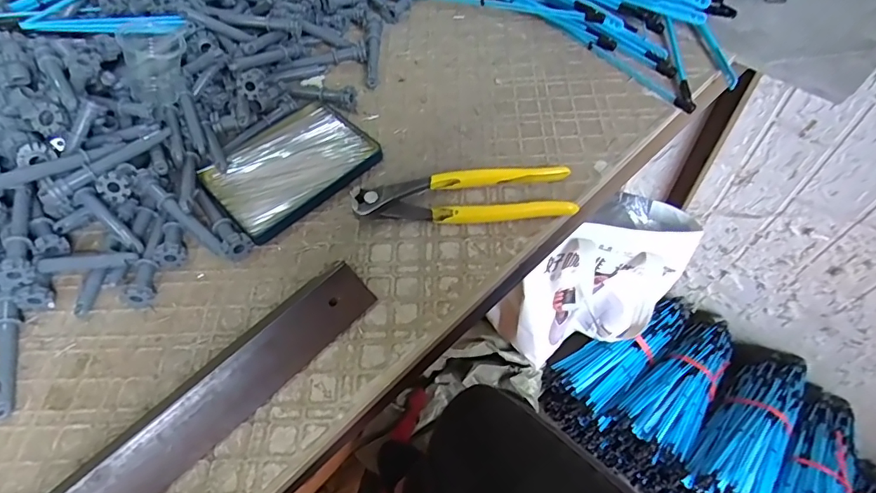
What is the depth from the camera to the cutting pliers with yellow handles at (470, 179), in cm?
37.8
